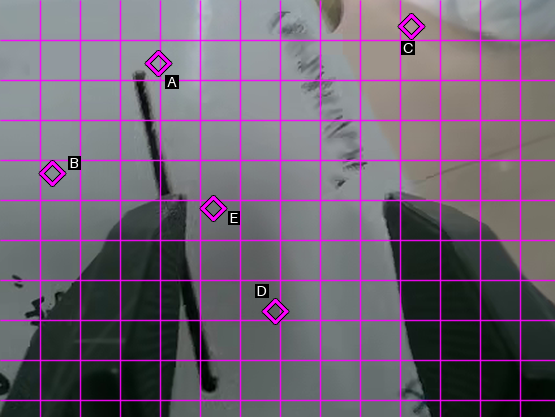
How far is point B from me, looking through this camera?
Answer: I'd estimate 4.6 inches.
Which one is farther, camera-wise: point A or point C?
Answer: That's point C.
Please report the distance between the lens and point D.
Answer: Close to 4.4 inches.
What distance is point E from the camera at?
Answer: Close to 4.8 inches.
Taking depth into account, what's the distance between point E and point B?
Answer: That's roughly 1.5 inches.
